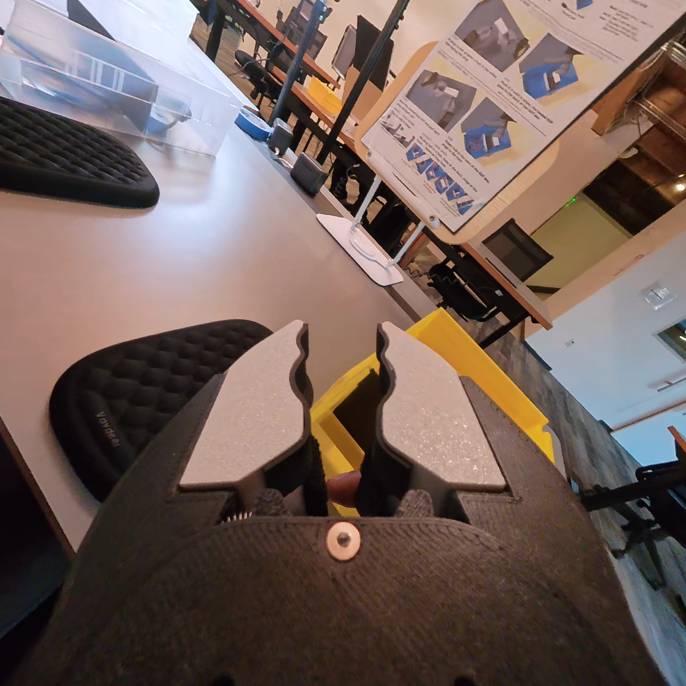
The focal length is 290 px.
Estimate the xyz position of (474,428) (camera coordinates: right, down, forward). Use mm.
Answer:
(35, 23, 76)

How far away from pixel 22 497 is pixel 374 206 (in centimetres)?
314.1

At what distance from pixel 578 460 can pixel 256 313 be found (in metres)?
3.439

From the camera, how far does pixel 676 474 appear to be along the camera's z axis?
1689mm

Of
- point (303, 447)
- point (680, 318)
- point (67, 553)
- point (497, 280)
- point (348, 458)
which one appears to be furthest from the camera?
point (680, 318)

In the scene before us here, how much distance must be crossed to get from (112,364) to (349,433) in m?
0.214

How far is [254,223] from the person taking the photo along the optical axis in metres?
0.465

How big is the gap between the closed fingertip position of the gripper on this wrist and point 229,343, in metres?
0.158

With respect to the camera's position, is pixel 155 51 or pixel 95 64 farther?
pixel 155 51

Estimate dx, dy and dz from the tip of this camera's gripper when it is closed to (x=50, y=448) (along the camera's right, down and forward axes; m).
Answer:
(-0.168, 0.069, 0.021)

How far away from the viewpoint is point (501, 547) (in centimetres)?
5.0

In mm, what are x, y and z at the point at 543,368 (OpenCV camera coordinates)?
(2884, 368, 4145)

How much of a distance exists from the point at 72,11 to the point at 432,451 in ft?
2.315

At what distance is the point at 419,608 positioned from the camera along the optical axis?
0.140ft

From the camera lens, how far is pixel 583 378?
4005 millimetres

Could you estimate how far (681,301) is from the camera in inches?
131.36

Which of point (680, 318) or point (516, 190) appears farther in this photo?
point (680, 318)

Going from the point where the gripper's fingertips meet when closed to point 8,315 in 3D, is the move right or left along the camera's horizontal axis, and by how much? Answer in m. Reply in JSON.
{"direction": "left", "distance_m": 0.225}

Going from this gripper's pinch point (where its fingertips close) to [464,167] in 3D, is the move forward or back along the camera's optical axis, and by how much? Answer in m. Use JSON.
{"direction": "forward", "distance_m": 0.383}

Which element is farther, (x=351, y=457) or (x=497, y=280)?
(x=497, y=280)

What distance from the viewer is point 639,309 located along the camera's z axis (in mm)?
3536

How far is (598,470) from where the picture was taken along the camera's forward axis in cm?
279.6

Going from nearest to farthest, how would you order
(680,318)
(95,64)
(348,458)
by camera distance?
1. (348,458)
2. (95,64)
3. (680,318)

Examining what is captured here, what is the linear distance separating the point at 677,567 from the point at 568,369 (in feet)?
7.521

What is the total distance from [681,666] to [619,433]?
9.978 feet

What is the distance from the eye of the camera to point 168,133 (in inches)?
17.44

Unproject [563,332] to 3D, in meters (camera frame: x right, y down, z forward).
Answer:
(3.065, -0.151, 3.992)
